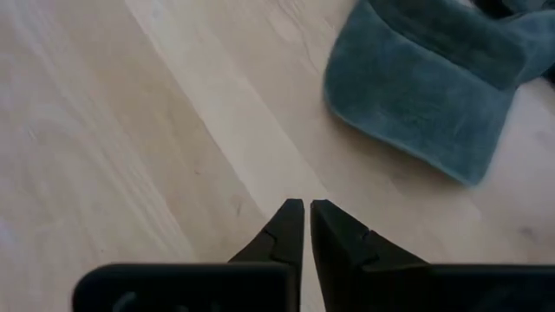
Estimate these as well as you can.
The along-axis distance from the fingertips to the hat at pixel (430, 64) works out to 11.6 centimeters.
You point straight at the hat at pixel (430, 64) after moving 9.9 centimeters right and 4.8 centimeters up.
